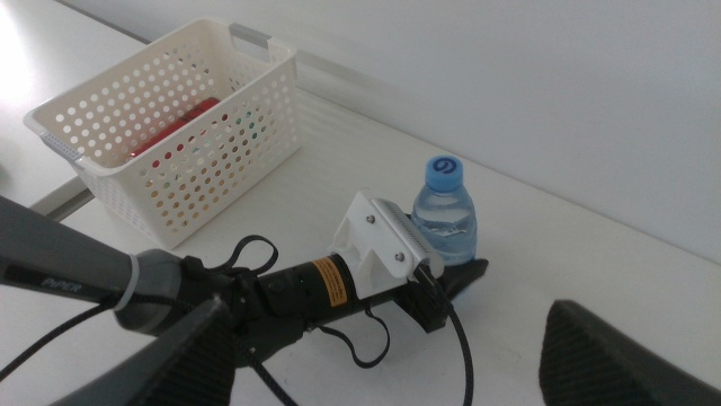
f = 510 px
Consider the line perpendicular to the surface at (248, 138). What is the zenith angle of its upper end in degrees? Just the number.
84
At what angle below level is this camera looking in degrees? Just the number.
46
